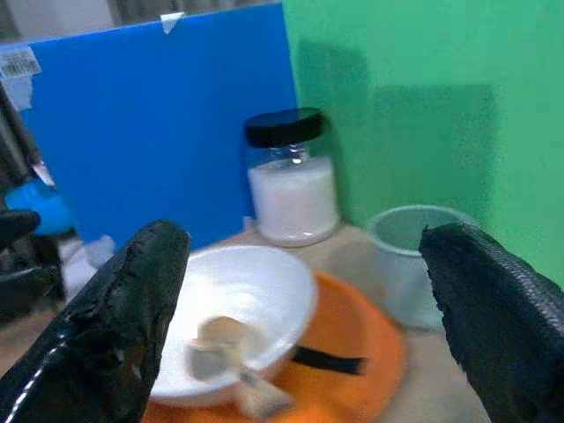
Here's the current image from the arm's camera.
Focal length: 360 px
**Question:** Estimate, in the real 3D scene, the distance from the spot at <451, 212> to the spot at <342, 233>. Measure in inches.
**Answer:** I get 6.4 inches.

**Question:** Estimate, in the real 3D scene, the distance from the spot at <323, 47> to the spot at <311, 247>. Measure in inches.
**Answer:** I get 9.0 inches.

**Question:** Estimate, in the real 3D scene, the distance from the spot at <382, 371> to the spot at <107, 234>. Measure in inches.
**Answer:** I get 13.6 inches.

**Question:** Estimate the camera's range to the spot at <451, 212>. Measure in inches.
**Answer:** Roughly 11.6 inches from the viewpoint.

